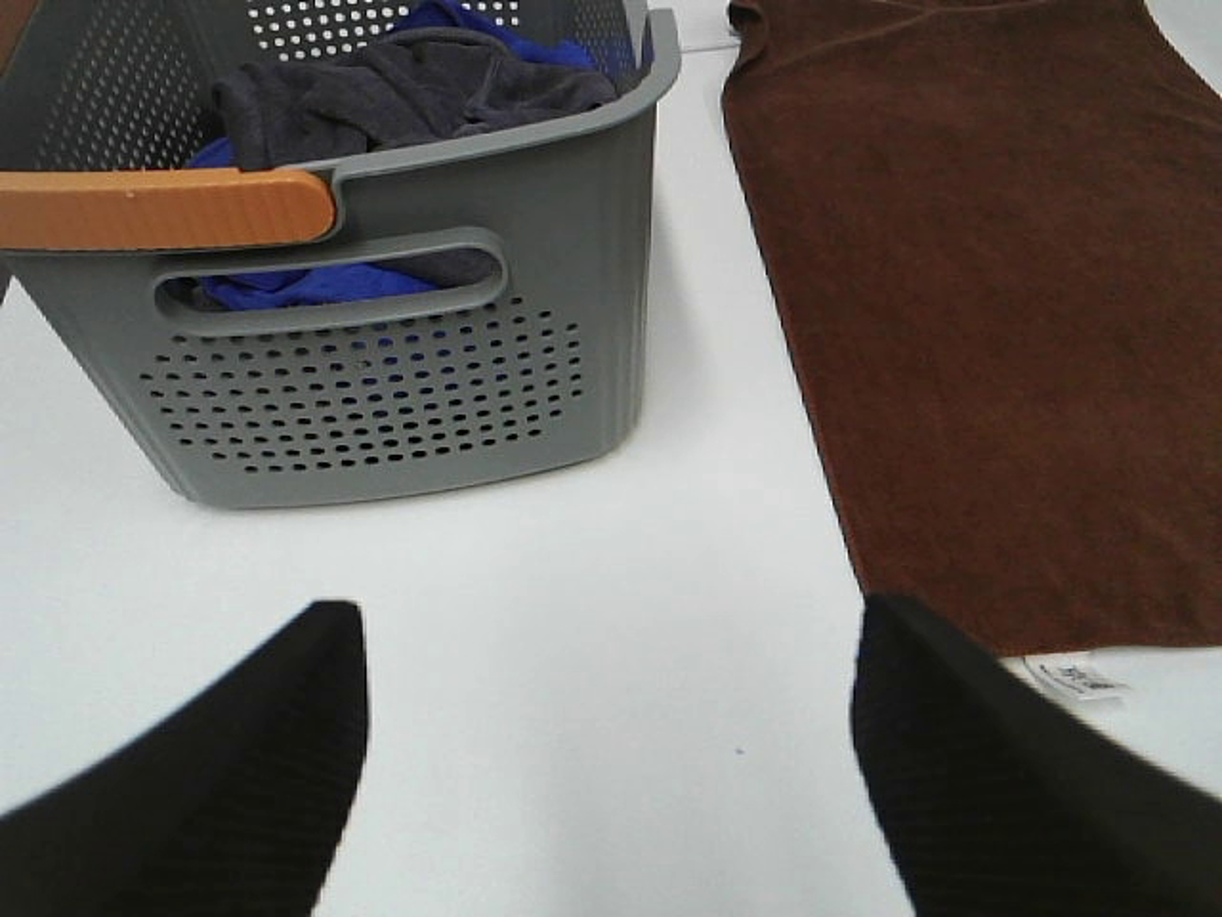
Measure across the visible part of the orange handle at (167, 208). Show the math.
Physical size: about 2.5 cm
Edges: (167, 170), (168, 250)
Size in pixels = sqrt((168 - 167)^2 + (250 - 170)^2) = 80 px
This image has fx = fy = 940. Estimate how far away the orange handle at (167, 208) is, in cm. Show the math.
Depth = focal length * physical size / size in pixels = 940 * 2.5 / 80 = 29.4 cm
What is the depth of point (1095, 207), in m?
0.566
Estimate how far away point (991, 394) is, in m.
0.473
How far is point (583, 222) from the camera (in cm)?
33.0
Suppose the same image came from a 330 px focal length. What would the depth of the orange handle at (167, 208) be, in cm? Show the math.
Depth = focal length * physical size / size in pixels = 330 * 2.5 / 80 = 10.3 cm
